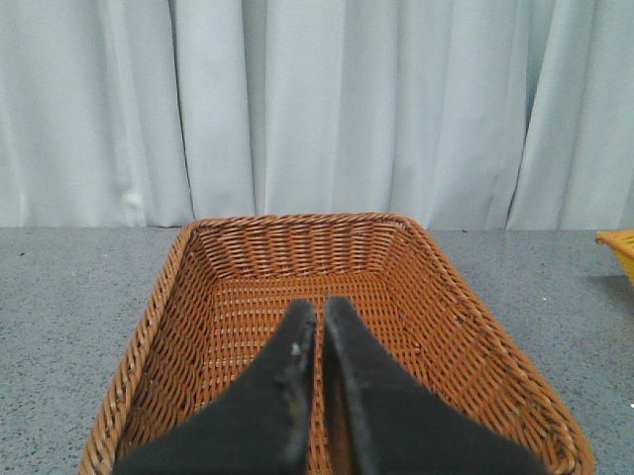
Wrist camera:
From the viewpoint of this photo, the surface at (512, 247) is 63.1cm away.
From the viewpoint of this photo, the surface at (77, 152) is 62.9cm away.
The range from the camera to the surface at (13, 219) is 66.4cm.
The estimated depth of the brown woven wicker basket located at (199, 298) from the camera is 43.5cm.
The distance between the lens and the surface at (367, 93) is 61.2cm.
